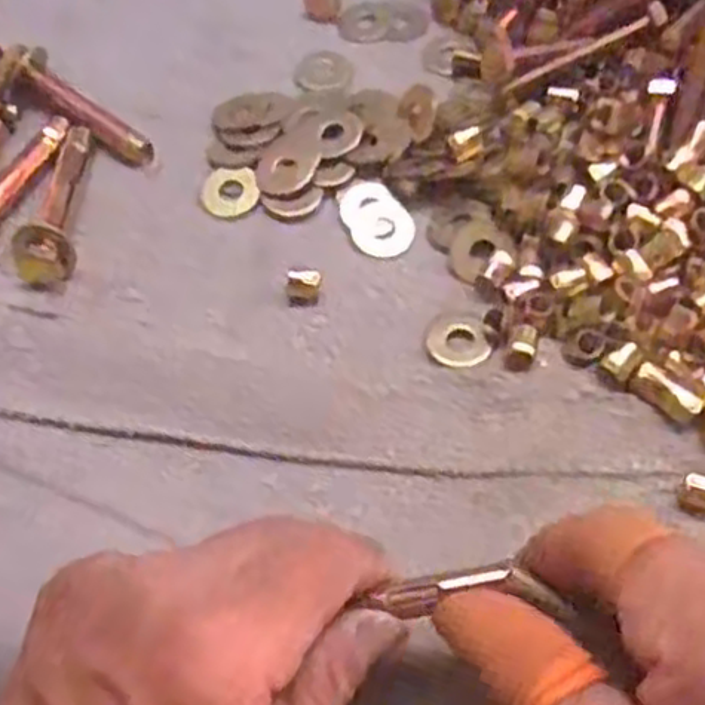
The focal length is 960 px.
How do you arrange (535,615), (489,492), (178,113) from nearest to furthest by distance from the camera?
(535,615) → (489,492) → (178,113)

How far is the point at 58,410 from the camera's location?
28.3 centimetres

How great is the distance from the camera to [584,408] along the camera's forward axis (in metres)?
0.283

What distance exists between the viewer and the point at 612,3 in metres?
0.358

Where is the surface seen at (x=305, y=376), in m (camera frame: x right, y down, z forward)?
(-0.015, 0.008, 0.298)

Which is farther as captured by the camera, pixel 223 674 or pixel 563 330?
pixel 563 330

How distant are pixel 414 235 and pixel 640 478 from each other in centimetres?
11.0

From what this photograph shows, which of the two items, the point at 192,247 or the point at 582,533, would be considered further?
the point at 192,247

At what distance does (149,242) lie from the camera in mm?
331

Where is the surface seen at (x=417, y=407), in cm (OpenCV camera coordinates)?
(1.9, 1.7, 28.8)

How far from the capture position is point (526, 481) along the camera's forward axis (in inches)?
10.74

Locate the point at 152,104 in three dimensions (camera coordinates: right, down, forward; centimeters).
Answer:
(-7.5, -9.2, 36.9)

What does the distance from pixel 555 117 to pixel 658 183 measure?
49 mm

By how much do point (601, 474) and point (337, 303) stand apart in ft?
0.327

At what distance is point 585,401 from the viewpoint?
284mm

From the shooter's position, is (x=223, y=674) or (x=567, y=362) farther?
(x=567, y=362)

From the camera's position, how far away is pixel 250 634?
191mm

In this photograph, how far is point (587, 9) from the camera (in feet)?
1.196

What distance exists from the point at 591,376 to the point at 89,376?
0.495 ft

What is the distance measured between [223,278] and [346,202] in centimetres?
5.0

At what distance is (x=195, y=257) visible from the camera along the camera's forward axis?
1.072 ft

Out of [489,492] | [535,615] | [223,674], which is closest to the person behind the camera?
[223,674]

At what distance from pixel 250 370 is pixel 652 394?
0.121 m
